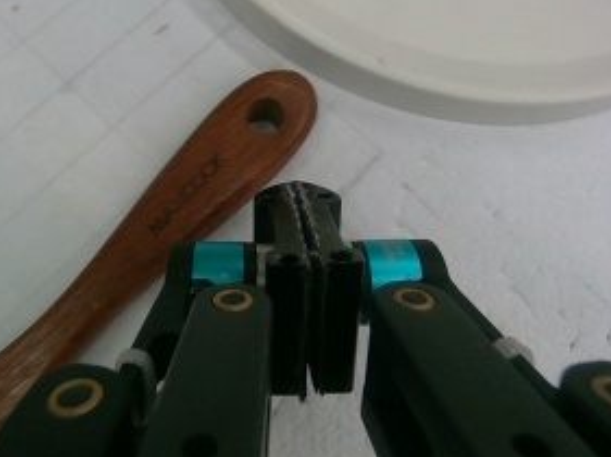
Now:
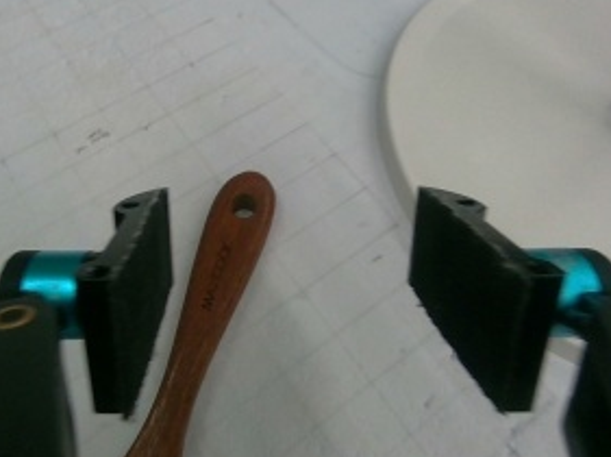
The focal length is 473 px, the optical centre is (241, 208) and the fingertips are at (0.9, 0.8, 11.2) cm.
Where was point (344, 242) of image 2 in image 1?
[119, 17]
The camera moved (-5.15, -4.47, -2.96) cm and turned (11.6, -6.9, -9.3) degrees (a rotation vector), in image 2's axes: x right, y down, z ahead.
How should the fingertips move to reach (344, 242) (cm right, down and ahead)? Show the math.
Same point in image 1: (119, 17)
Lens distortion: small
Corrected for the turn = (119, 17) rotated by (-11.6, 6.9, 9.3) degrees = (206, 112)
Shift in x = 206 - 344 = -138 px
Pixels from centre = 206 - 241 = -35 px
Depth = (focal length · move right - pixels from centre · move ahead) / shift = (473 · (-5.15) - (-35) · (-2.96)) / (-138) = (-2435.95 - 103.6) / (-138) = -2539.55 / (-138) = 18.4 cm
Right of the camera = (x - centre x) · depth / focal length = (344 - 241) · 18.4 / 473 = 4.0 cm
Down from the camera = (y - centre y) · depth / focal length = (242 - 208) · 18.4 / 473 = 1.3 cm
From the fingertips = (right, down, depth) - fingertips = (4.0, 1.3, 18.4) - (0.9, 0.8, 11.2) = (3.1, 0.5, 7.2) cm
Would closing now pinch that exact spot? no
